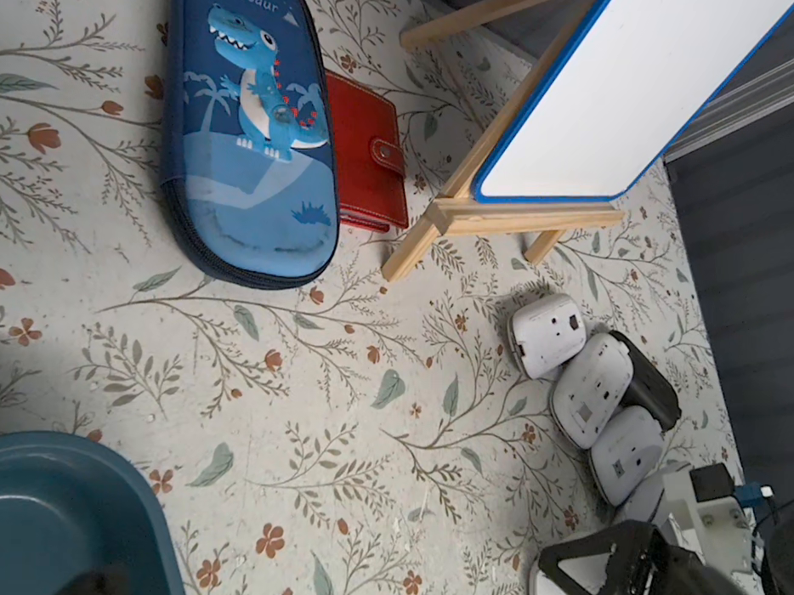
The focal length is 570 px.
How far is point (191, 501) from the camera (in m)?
0.290
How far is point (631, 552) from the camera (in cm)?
35.8
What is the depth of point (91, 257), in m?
0.293
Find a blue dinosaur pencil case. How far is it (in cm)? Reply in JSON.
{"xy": [250, 179], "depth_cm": 32.9}
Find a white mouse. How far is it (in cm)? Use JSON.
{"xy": [624, 456], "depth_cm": 50.5}
